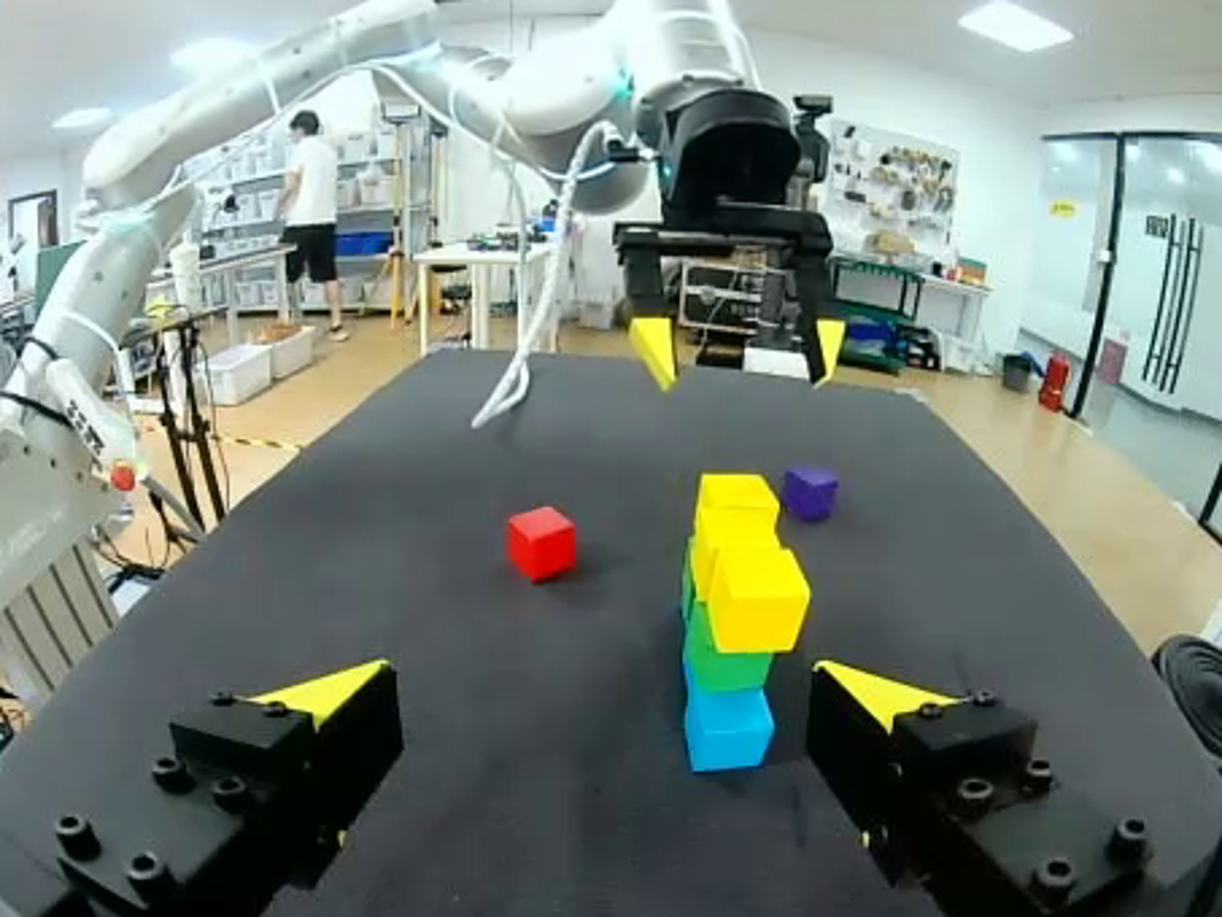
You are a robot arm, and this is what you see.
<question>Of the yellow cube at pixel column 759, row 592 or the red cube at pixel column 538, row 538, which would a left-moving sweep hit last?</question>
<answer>The red cube.</answer>
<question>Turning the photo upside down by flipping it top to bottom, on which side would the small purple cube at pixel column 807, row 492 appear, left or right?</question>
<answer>Right.</answer>
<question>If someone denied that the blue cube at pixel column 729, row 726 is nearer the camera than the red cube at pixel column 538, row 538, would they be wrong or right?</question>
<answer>Wrong.</answer>
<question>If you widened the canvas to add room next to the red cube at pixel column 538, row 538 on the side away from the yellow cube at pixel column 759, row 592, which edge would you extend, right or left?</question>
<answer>Left.</answer>
